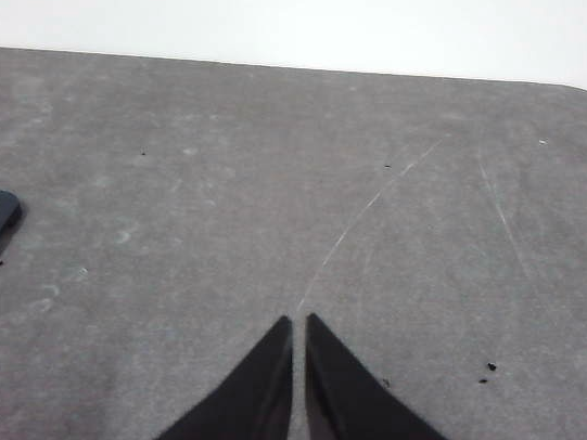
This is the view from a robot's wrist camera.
**Question:** Find how much deeper pixel column 359, row 47 is than pixel column 61, row 103 in this image.
**Answer:** 148 mm

**Question:** which is deeper pixel column 422, row 96 or pixel column 21, row 131
**Answer:** pixel column 422, row 96

**Question:** what's the real distance pixel column 379, row 42 to pixel column 145, row 294
**Answer:** 507 mm

**Question:** Estimate how far from the lens pixel column 103, row 326 is.
**Answer:** 271 mm

**Question:** How far away does pixel column 379, row 42 sit from the point where this was shot?
**Answer:** 660 mm

**Question:** How far away does pixel column 145, row 294 sit from the point where this was shot?
**Answer:** 294 mm

